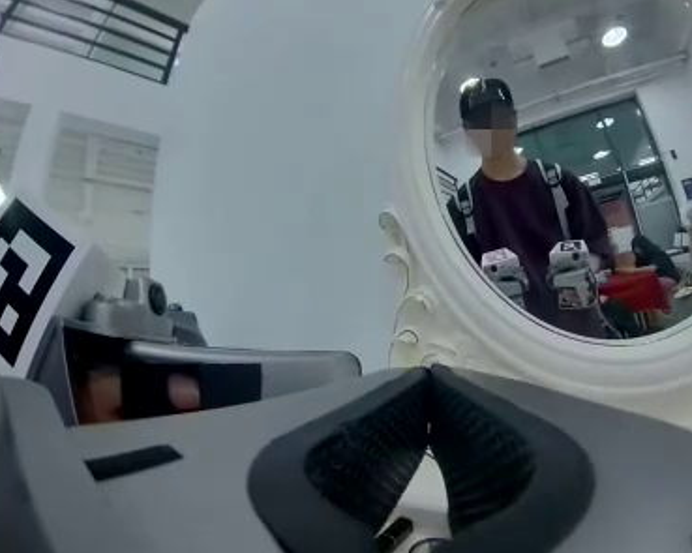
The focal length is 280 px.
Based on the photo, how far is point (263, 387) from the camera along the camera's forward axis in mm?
123

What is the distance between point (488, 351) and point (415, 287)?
12.9cm

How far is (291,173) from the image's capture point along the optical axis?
24.52 inches

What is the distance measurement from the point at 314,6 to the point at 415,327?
78.5 centimetres

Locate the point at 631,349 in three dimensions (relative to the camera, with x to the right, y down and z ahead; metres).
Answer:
(0.287, 0.094, 0.202)

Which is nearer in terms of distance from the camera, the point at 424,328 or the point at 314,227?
the point at 424,328

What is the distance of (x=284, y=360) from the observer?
127 mm

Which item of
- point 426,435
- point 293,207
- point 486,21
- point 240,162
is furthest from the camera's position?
point 240,162

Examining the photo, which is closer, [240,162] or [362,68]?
[362,68]

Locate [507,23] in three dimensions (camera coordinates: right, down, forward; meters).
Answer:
(0.228, -0.397, 0.285)

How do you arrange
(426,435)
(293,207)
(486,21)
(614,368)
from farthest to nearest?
(293,207), (486,21), (614,368), (426,435)

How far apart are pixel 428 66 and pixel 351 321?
455mm

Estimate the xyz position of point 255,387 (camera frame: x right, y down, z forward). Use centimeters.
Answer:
(-3.9, 4.6, 12.2)

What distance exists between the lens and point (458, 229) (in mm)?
352

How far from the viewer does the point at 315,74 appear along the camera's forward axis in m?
0.548

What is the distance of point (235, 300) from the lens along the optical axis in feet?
2.794

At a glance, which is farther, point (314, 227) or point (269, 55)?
point (269, 55)

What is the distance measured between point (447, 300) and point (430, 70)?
13.89 inches

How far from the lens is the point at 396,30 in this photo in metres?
0.389

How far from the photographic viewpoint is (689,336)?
0.153m

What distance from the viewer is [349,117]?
19.17 inches

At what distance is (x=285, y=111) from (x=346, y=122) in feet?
0.738
